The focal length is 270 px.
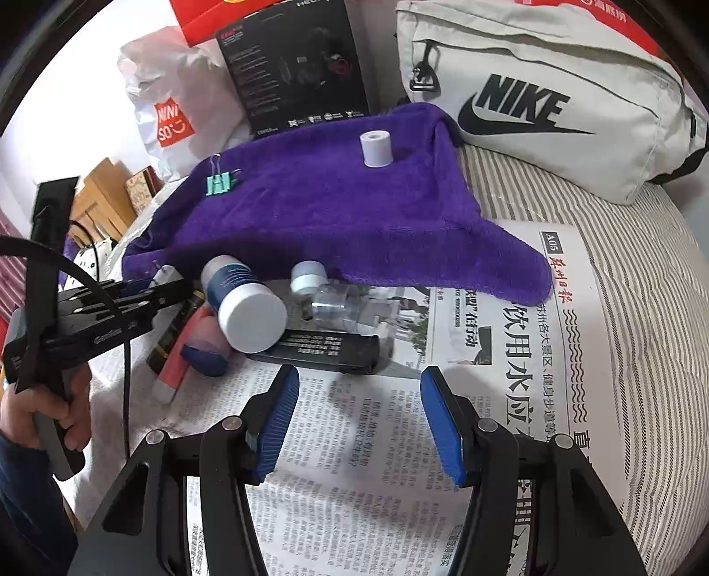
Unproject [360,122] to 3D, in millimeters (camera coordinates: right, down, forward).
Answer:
(0, -206, 266)

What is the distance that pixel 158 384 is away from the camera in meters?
0.147

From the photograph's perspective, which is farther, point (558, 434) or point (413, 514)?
point (413, 514)

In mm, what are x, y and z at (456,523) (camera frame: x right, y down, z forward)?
(42, 96, 84)

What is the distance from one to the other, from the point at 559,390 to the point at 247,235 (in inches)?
8.22

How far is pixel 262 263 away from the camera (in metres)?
0.180

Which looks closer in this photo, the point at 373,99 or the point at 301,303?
the point at 301,303

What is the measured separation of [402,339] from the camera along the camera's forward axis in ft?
0.488

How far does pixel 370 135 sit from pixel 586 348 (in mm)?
256

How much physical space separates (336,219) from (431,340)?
0.406ft

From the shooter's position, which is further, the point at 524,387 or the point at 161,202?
the point at 161,202

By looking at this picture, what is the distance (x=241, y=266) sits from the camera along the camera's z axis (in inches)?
6.34

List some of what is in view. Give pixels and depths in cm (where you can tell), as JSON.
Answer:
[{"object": "blue-and-white bottle", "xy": [241, 306], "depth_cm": 12.6}, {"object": "grey-white cap", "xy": [306, 277], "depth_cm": 15.9}, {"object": "black flat case", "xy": [318, 350], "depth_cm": 14.3}, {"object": "clear small bottle", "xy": [336, 301]}]

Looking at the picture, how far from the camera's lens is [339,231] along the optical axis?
0.497 feet

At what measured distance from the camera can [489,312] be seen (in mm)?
145

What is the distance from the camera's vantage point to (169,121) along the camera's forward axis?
0.929 ft

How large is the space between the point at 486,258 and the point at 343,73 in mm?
348

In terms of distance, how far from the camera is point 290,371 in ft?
0.353
